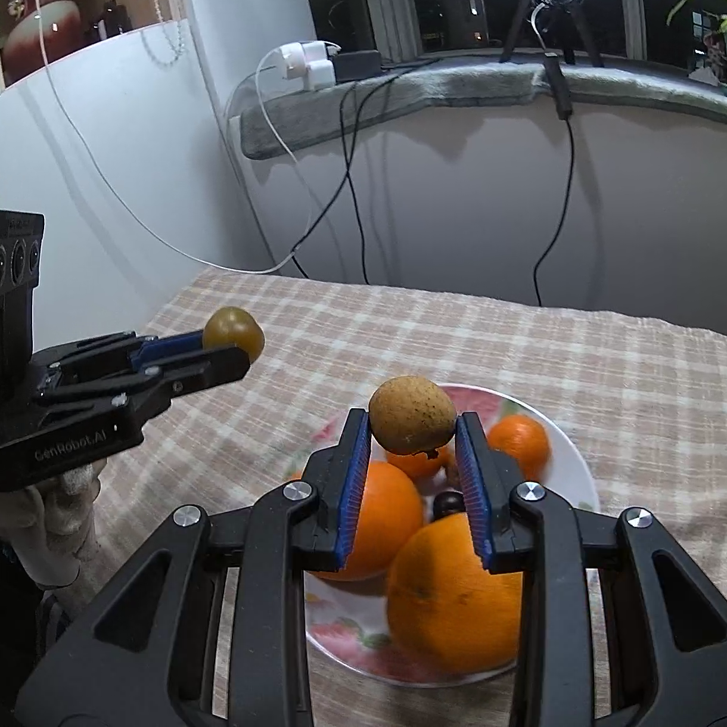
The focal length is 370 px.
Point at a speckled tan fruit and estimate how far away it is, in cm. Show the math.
Location: (411, 413)
Edge pixels: (370, 421), (454, 408)
Size in the image = sqrt((454 - 370)^2 + (421 - 408)^2) = 85 px
Physical size: about 2.8 cm
Depth = focal length * physical size / size in the image = 370 * 2.8 / 85 = 12.2 cm
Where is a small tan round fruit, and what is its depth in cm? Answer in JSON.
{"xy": [232, 325], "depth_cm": 16.5}
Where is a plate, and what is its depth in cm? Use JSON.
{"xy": [345, 612], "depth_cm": 14.4}
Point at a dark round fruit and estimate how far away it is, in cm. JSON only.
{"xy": [451, 502], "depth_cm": 17.9}
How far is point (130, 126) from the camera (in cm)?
32.3
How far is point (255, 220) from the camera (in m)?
0.588
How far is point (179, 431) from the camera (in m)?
0.272
